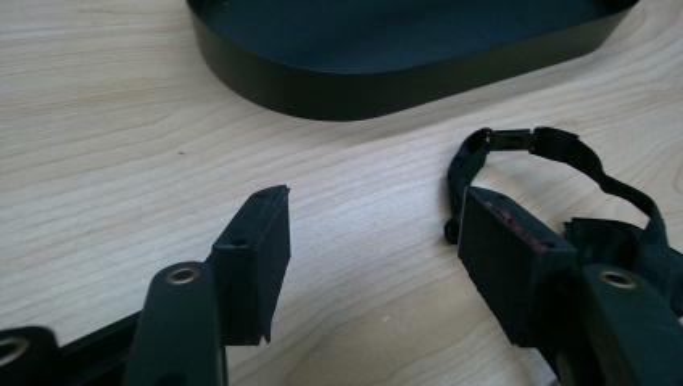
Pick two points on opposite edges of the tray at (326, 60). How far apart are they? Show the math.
Physical span ≈ 21.2 cm
Edges: (206, 60), (566, 60)
Span in the image = 566 − 206 = 360 px
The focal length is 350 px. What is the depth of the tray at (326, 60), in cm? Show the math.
Depth = focal length × physical span ÷ span in the image = 350 × 21.2 ÷ 360 = 20.6 cm
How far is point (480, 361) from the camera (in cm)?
12.3
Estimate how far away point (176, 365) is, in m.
0.048
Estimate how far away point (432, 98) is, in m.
0.186
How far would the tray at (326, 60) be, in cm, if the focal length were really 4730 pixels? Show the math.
Depth = focal length × physical span ÷ span in the image = 4730 × 21.2 ÷ 360 = 278.5 cm
